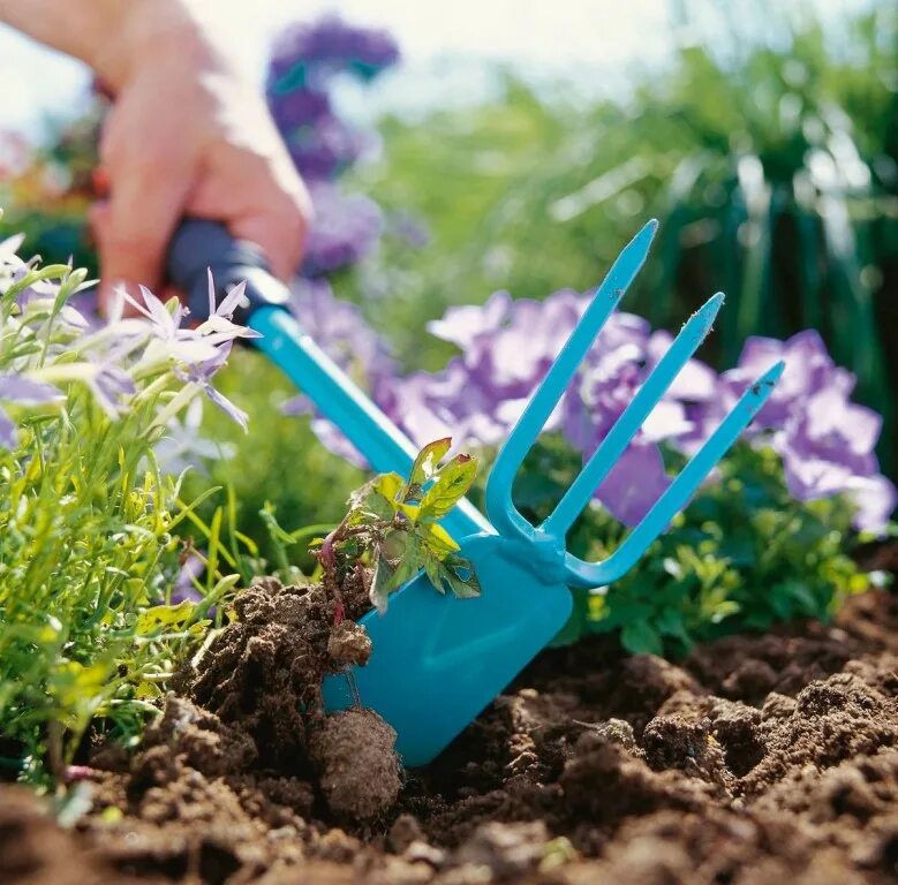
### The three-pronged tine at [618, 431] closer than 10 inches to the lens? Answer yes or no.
no

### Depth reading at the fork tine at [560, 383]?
19.1 inches

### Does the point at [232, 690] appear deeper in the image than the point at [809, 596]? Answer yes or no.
no

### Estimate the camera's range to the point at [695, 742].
19.2 inches

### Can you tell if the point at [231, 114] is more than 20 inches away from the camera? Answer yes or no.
yes

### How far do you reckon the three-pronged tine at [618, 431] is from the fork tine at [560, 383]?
0.9 inches

